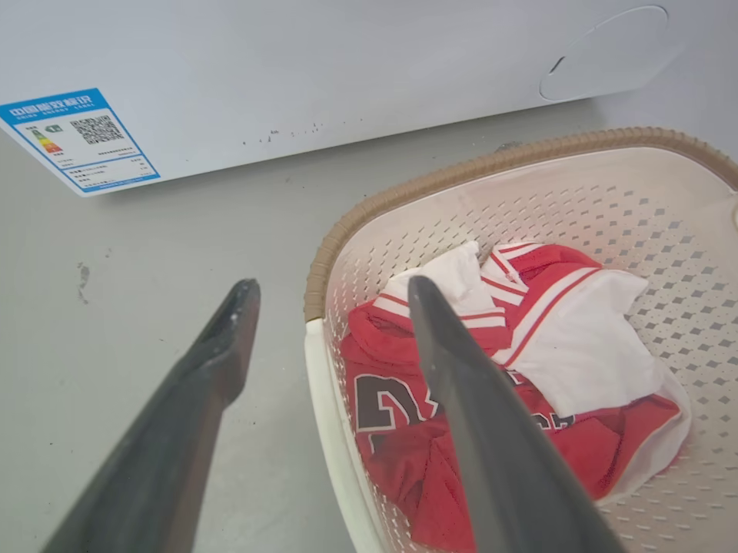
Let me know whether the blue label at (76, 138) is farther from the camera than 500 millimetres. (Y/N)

N.

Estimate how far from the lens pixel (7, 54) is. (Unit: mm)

It's 189 millimetres away.

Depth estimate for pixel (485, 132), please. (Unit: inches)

16.7 inches, roughly.

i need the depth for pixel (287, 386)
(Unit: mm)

Estimated at 326 millimetres.

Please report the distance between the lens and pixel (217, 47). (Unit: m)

The depth is 0.230 metres.

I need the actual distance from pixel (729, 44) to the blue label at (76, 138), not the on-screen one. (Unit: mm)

~816 millimetres

